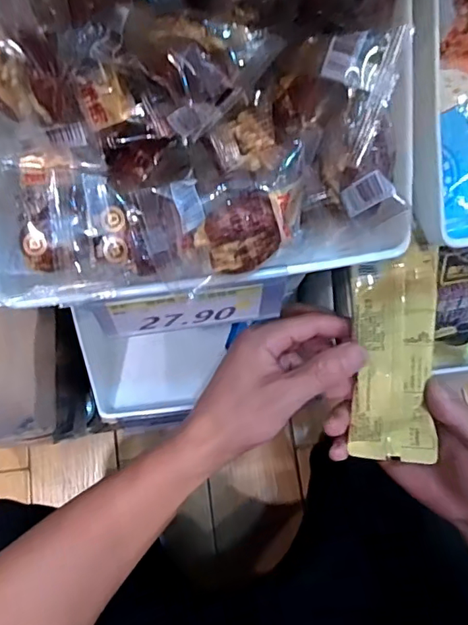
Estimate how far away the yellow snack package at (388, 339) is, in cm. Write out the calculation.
Edge pixels: (414, 241), (414, 464)
True size ≈ 15.0 cm
Apparent size = 464 − 241 = 223 px
Focal length ≈ 510 px
Depth = focal length × true size ÷ apparent size = 510 × 15.0 ÷ 223 = 34.3 cm
